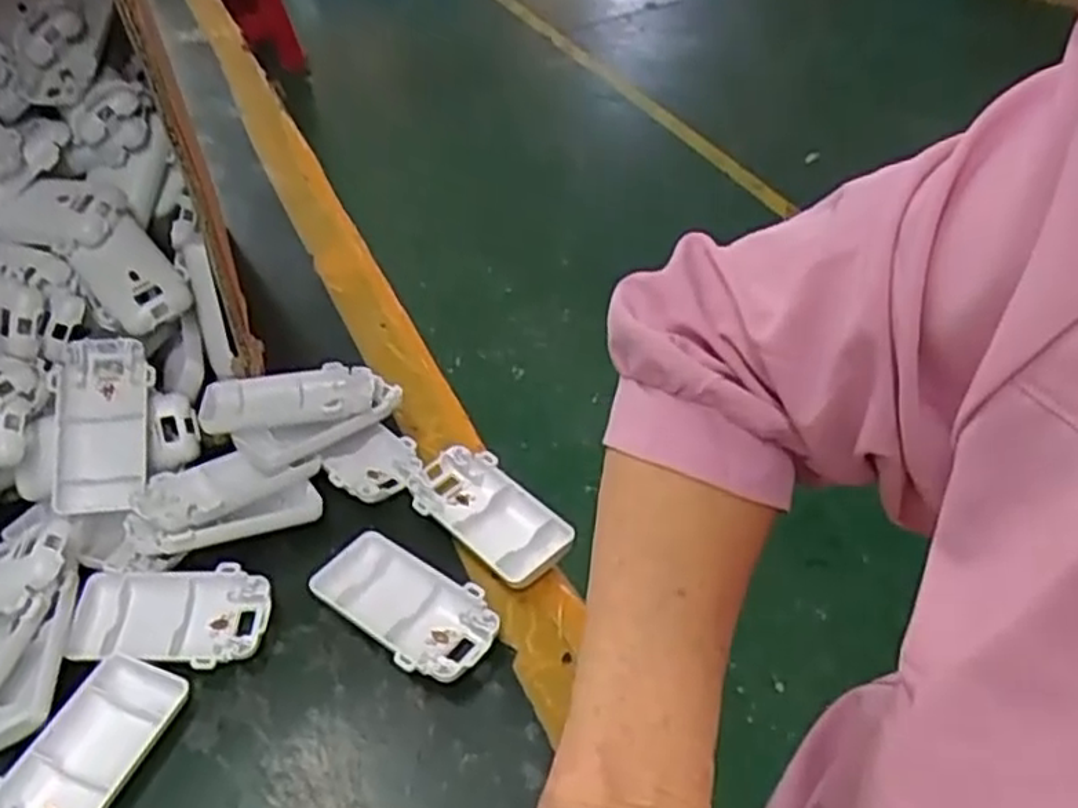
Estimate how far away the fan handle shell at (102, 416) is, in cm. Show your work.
Edges: (108, 338), (102, 513)
True span ≈ 9.5 cm
Span in the image = √((108 - 102)² + (513 - 338)²) = 175 px
Focal length ≈ 880 px
Depth = focal length × true span / span in the image = 880 × 9.5 / 175 = 47.8 cm
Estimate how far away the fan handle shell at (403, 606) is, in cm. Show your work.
Edges: (344, 547), (479, 661)
True span ≈ 8.7 cm
Span in the image = √((479 - 344)² + (661 - 547)²) = 177 px
Depth = focal length × true span / span in the image = 880 × 8.7 / 177 = 43.3 cm
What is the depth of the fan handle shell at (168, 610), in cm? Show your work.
Edges: (74, 615), (271, 615)
True span ≈ 9.8 cm
Span in the image = 271 - 74 = 197 px
Depth = focal length × true span / span in the image = 880 × 9.8 / 197 = 43.8 cm
